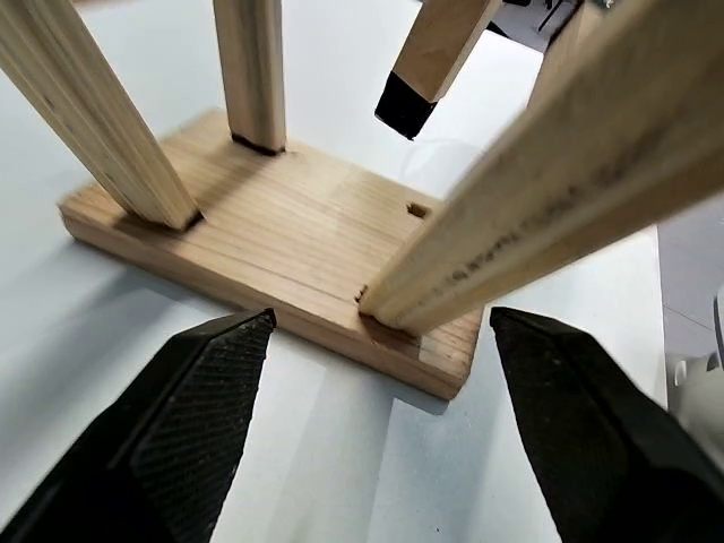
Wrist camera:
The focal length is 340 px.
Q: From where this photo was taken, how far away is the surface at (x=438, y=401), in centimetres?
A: The surface at (x=438, y=401) sits about 19.1 cm away.
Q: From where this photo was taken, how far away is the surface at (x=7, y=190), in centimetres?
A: The surface at (x=7, y=190) sits about 21.5 cm away.
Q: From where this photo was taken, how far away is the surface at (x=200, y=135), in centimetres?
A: The surface at (x=200, y=135) sits about 24.3 cm away.
